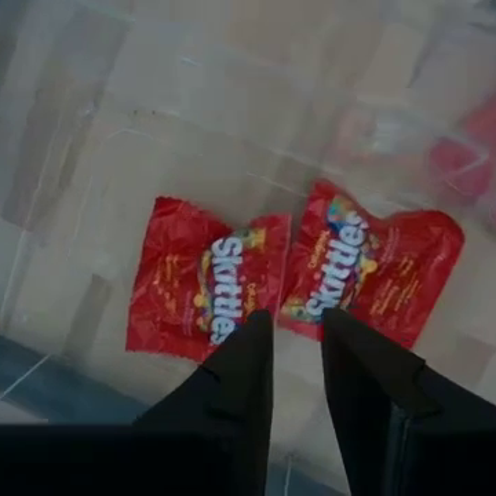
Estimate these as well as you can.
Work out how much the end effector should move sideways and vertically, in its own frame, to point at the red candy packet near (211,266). left 2.8cm and down 2.1cm
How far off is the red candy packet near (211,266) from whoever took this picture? 20.5cm
